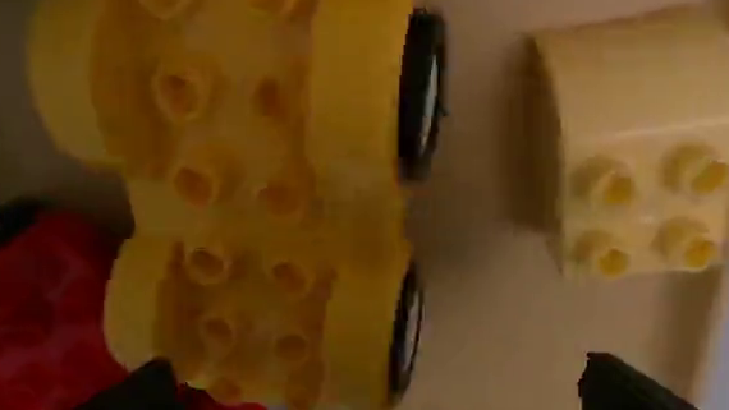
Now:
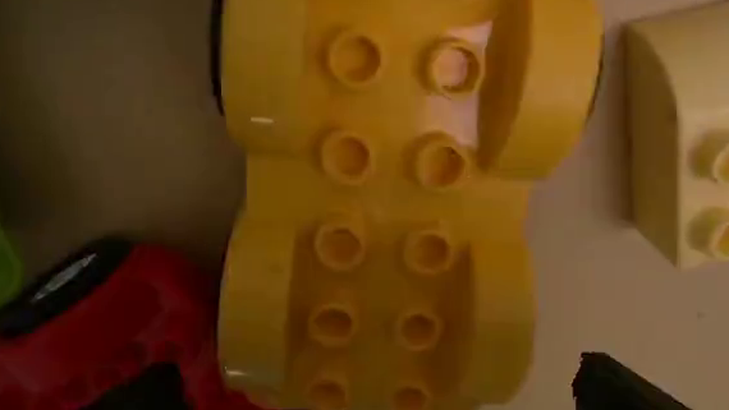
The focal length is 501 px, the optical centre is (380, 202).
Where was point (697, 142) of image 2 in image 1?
[581, 166]
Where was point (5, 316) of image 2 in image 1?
out of view
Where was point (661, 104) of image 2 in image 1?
[552, 123]
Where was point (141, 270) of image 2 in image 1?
[46, 237]
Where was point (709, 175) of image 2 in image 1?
[587, 201]
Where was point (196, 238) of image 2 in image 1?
[112, 207]
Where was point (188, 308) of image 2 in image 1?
[92, 276]
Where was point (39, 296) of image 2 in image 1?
out of view
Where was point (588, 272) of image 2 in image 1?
[494, 272]
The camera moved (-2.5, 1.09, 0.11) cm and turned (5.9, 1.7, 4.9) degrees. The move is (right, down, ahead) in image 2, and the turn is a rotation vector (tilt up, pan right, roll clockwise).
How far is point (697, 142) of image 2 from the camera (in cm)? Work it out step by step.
Same point in image 1: (581, 166)
Lens distortion: small
Corrected for the turn = (581, 166) rotated by (-5.9, -1.7, -4.9) degrees = (562, 202)
Disparity in x = 562 - 697 = -135 px
Pixels from centre = 562 - 380 = 182 px
Depth = (focal length · move right - pixels from centre · move ahead) / disparity = (501 · (-2.5) - 182 · 0.11) / (-135) = (-1252.5 - 20.02) / (-135) = -1272.52 / (-135) = 9.4 cm
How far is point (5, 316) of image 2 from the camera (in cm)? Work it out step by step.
Same point in image 1: out of view, so can't triangulate
Estimated depth ≈ 9.9 cm
